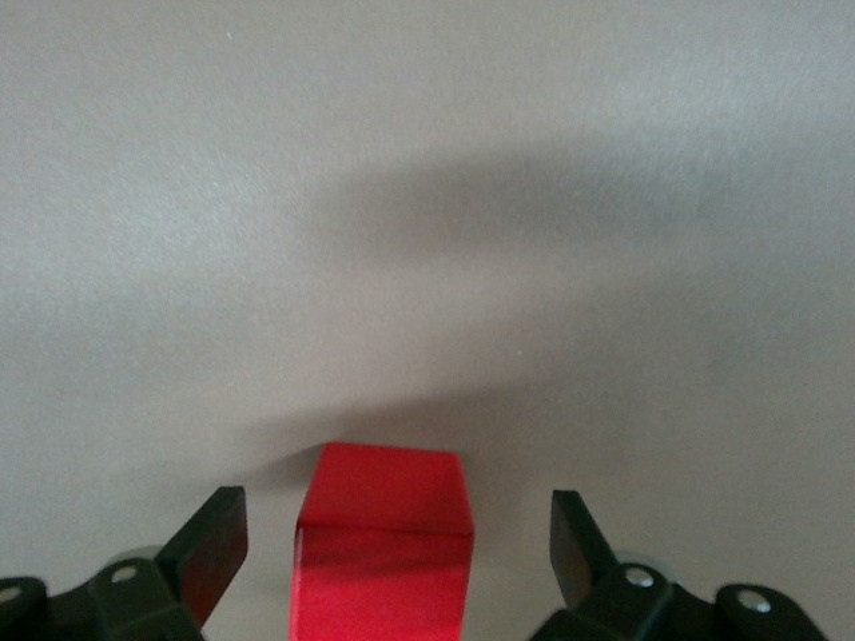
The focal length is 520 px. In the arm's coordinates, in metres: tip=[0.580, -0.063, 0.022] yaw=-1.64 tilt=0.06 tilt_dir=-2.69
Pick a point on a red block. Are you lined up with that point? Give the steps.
Red block: at (384, 524)
Spot straight below the gripper: (398, 521)
Error right in the image ≈ -0.004 m
Error up in the image ≈ 0.009 m
Image right, in the arm's axes = (cos(yaw), sin(yaw)) = (cos(-1.64), sin(-1.64)) = (-0.069, -0.998)
Image up, in the arm's axes = (-sin(yaw), cos(yaw)) = (0.998, -0.069)
Move = error right × image right + error up × image up = -0.004 × (-0.069, -0.998) + 0.009 × (0.998, -0.069) = (0.009, 0.003) m
New position = tip + move = (0.580, -0.063) + (0.009, 0.003) = (0.589, -0.060) m
Length of the move = √(0.009² + 0.003²) = 0.009 m
Lined up (within 0.02 m)? 0.009 < 0.02, so yes
